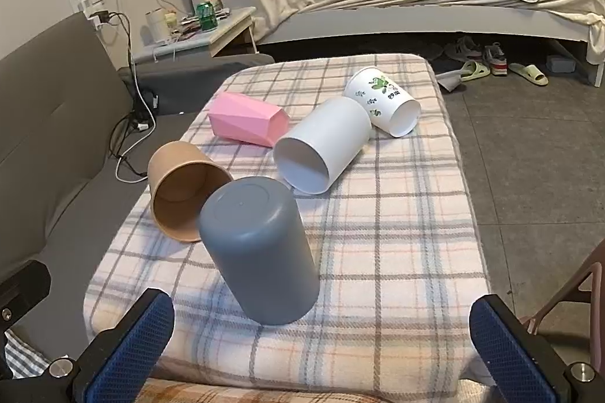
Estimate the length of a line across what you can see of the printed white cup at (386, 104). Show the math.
Actual size ~ 10.2 cm
Edges: (353, 75), (413, 129)
Size in pixels = sqrt((413 - 353)**2 + (129 - 75)**2) = 81 px
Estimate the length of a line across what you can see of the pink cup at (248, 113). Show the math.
Actual size ~ 5.9 cm
Edges: (243, 142), (252, 98)
Size in pixels = sqrt((252 - 243)**2 + (142 - 98)**2) = 45 px
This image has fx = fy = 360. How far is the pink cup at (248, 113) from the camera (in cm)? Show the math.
Distance = focal length * actual size / size in pixels = 360 * 5.9 / 45 = 47.2 cm
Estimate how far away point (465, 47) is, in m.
1.684
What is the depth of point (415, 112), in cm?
42.3
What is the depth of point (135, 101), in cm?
104.8
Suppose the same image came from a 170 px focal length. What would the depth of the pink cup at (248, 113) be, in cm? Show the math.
Distance = focal length * actual size / size in pixels = 170 * 5.9 / 45 = 22.3 cm
